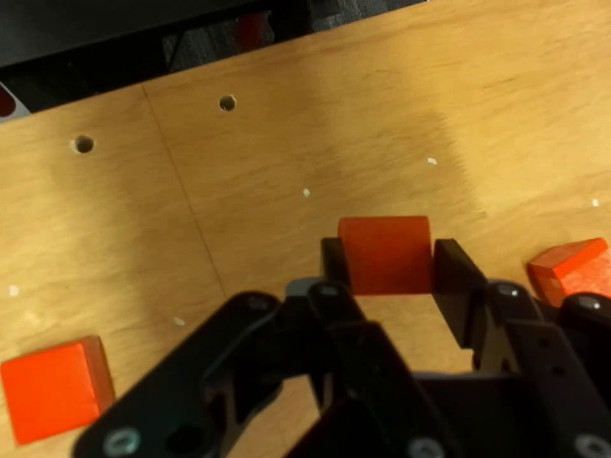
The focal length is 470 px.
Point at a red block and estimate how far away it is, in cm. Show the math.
Location: (57, 382)
Opposite edges: (46, 349), (69, 429)
Apparent size = √((69 − 46)² + (429 − 349)²) = 83 px
Physical size ≈ 3.8 cm
Distance = focal length × physical size / apparent size = 470 × 3.8 / 83 = 21.5 cm
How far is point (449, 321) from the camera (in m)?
0.153
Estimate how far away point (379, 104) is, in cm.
28.5
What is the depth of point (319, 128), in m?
0.276
